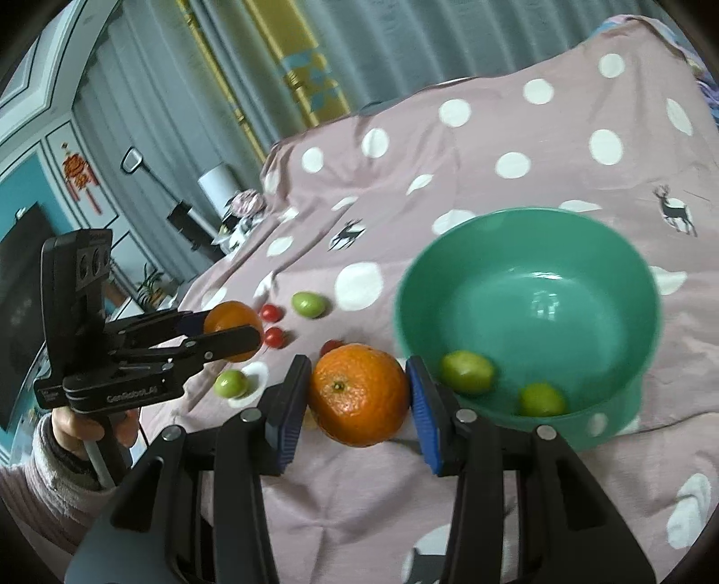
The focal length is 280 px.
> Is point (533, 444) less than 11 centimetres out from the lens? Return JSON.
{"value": true}
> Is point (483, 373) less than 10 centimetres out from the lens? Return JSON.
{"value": false}
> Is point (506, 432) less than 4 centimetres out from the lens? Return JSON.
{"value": false}
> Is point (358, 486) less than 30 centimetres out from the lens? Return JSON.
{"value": true}
